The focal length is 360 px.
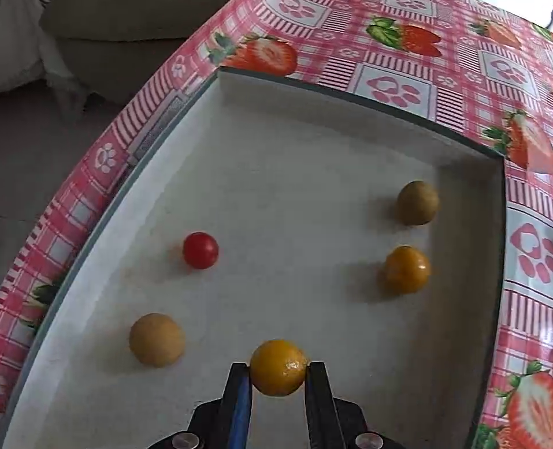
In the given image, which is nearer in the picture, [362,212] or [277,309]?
[277,309]

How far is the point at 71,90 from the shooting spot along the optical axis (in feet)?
3.333

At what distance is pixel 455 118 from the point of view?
0.886 feet

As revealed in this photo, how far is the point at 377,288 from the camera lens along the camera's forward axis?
187 millimetres

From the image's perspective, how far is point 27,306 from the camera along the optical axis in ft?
0.527

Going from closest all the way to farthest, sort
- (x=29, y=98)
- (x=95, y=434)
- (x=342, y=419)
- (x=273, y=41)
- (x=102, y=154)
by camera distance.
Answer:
(x=342, y=419) → (x=95, y=434) → (x=102, y=154) → (x=273, y=41) → (x=29, y=98)

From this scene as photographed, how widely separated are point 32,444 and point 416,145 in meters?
0.309

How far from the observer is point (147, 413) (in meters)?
0.153

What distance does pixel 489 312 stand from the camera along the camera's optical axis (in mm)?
156

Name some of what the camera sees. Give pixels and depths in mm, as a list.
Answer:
- greenish-brown fruit (417, 202): 193 mm
- tan longan (157, 339): 151 mm
- white tray (333, 130): 250 mm
- red cherry tomato (200, 250): 182 mm
- sofa (137, 21): 729 mm
- yellow cherry tomato (278, 367): 110 mm

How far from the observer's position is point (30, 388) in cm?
13.7

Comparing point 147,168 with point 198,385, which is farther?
point 147,168

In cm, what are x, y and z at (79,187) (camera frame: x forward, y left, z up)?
(18.7, 11.5, 2.5)

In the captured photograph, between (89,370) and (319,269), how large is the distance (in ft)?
0.463

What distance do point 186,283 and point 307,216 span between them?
0.263 feet

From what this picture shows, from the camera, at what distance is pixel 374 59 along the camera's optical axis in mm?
314

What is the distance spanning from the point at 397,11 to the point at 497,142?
242 mm

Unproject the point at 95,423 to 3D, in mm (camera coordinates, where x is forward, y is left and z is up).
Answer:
(149, 97, -101)
